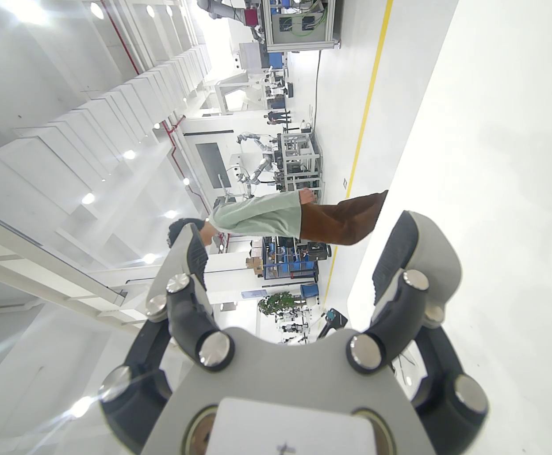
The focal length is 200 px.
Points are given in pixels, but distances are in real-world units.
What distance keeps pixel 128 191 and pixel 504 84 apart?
18.277ft

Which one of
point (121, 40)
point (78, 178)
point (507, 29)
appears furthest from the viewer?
point (121, 40)

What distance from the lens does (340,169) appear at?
2.870m

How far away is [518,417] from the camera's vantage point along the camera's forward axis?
7.61 inches

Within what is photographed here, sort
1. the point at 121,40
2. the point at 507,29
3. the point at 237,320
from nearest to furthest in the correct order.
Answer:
the point at 507,29
the point at 121,40
the point at 237,320

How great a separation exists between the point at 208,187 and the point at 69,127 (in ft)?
13.724

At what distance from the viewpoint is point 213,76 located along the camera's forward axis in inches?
229.23

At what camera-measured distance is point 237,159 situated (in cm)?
617.2

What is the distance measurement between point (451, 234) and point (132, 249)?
603.2 cm

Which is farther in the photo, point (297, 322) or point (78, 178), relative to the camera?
point (297, 322)

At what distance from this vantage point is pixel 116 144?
12.031ft

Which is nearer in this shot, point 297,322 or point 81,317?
point 81,317

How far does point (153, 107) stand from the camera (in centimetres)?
434.6

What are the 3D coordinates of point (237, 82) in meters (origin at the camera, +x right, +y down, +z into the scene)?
(-1.118, -4.294, 5.526)

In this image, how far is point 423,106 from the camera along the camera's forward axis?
0.256m

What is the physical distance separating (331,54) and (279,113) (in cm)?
296.1

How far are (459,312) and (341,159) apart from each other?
282.2 centimetres

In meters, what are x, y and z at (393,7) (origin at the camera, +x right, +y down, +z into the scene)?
(0.877, -1.646, 1.253)

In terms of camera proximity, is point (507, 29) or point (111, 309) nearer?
point (507, 29)

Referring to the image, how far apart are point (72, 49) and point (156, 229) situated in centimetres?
387.2

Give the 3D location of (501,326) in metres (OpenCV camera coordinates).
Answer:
(0.242, 0.105, 0.199)

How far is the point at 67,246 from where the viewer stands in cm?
394.7

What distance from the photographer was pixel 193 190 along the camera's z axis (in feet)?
22.672
